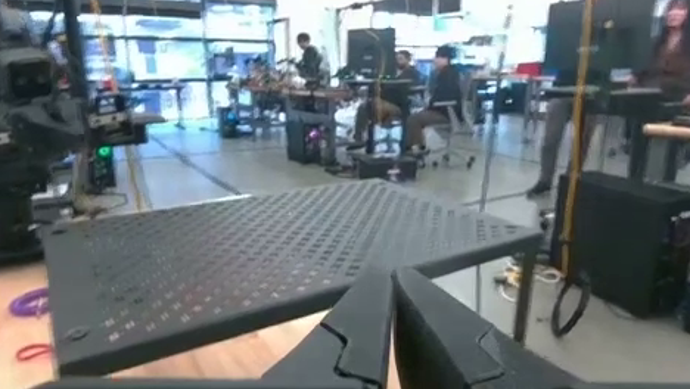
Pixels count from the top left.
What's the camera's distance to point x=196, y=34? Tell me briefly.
Point x=196, y=34 appears at a camera distance of 5.28 m.
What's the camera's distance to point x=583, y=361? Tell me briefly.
Point x=583, y=361 appears at a camera distance of 1.84 m.
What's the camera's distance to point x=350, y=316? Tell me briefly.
Point x=350, y=316 appears at a camera distance of 0.08 m.
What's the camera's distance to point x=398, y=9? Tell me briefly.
Point x=398, y=9 appears at a camera distance of 5.20 m.
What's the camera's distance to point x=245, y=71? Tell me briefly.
Point x=245, y=71 appears at a camera distance of 5.46 m.
